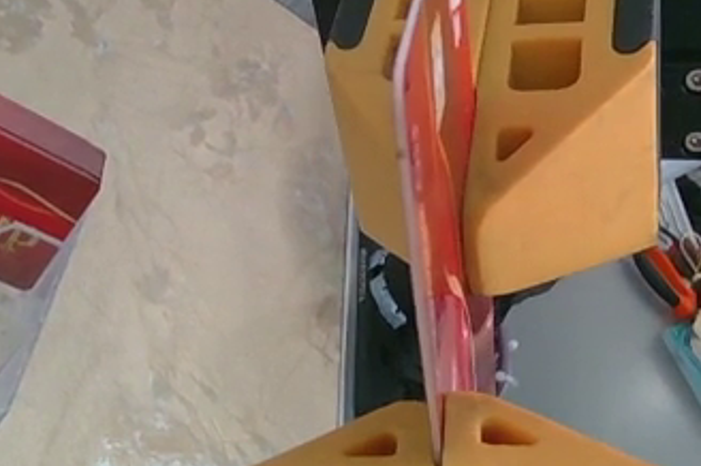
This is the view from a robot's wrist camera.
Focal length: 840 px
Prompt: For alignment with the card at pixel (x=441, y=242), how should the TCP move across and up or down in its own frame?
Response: 1 mm right and 21 mm up.

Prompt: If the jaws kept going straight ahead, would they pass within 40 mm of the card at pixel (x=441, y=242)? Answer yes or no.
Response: Yes.

